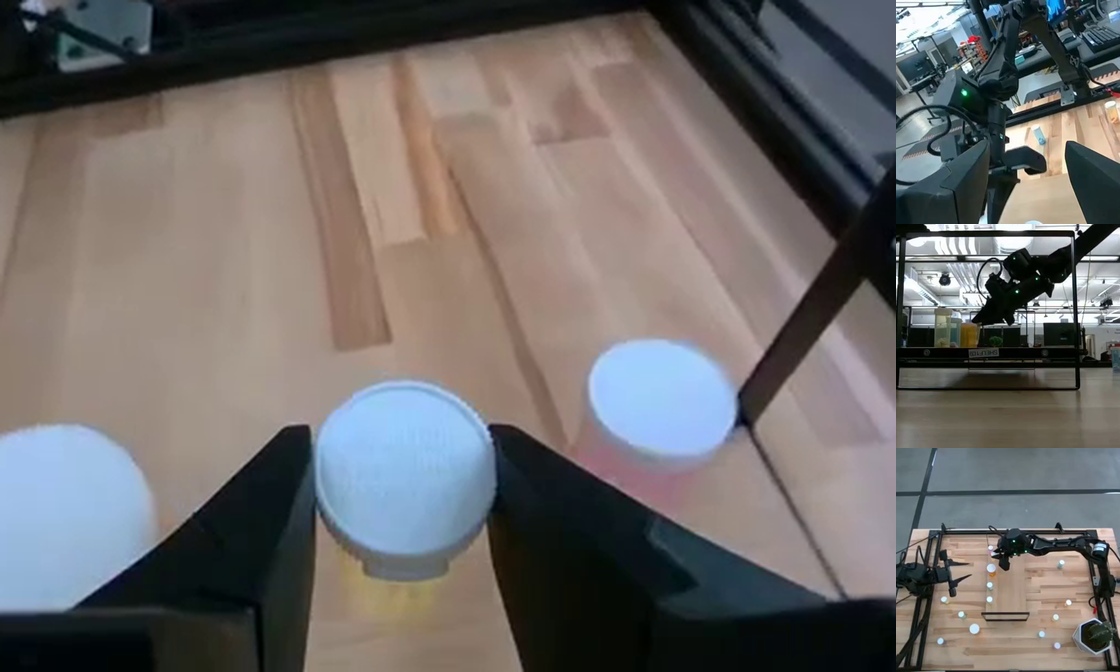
**Question:** Pick the farther one: pixel x=292, y=382 or the small medicine bottle near x=401, y=476.
**Answer:** Looks like pixel x=292, y=382.

**Question:** Tell me how far into the scene pixel x=220, y=410 sits, measured from the camera. Use centimetres. No need to be exact.
**Answer:** 26 cm.

**Question:** Of pixel x=883, y=28 and pixel x=133, y=9, which is a longer way from the camera?
**Answer:** It would be pixel x=883, y=28.

**Question:** Not the pixel distance, the real one: how far is the small medicine bottle near x=401, y=476 from pixel x=703, y=336? Use centimetres. No need to be exact.
**Answer:** It comes to 21 cm.

